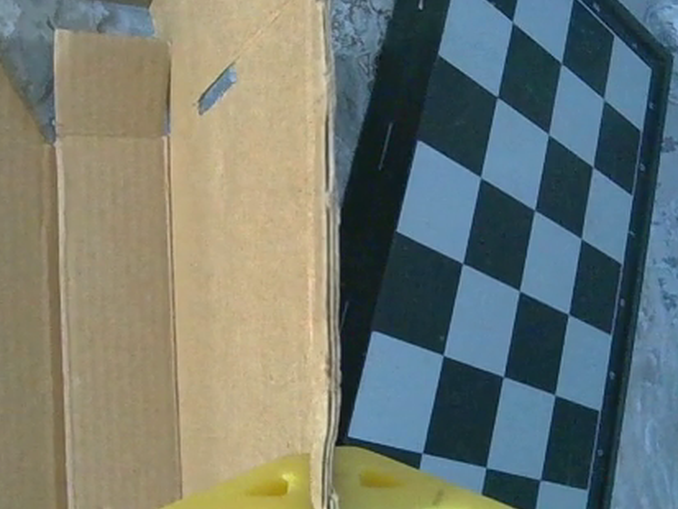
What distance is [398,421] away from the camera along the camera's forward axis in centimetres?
24.9

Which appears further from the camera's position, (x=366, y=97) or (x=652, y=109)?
(x=652, y=109)

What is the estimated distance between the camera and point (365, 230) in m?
0.27

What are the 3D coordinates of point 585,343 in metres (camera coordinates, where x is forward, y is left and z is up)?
(0.327, -0.124, -0.045)

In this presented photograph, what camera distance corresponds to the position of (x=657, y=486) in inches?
17.54

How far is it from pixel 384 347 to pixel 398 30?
0.491ft

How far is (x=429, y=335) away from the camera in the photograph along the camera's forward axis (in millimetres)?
261

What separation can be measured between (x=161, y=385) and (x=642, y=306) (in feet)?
1.15

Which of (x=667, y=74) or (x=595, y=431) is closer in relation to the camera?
(x=595, y=431)

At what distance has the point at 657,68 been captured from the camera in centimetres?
38.0

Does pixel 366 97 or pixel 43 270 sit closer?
pixel 43 270

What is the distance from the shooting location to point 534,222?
30.5 centimetres

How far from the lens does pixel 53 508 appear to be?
200 mm

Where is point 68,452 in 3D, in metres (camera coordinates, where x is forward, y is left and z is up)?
(0.203, 0.087, -0.064)

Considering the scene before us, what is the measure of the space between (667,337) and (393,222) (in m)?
0.31

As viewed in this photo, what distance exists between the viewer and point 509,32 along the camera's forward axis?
29.8 centimetres

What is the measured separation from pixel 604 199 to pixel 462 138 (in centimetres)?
11.1

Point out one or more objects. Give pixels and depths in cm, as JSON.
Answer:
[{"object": "black-and-white checkered board", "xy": [514, 222], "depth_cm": 29.6}]
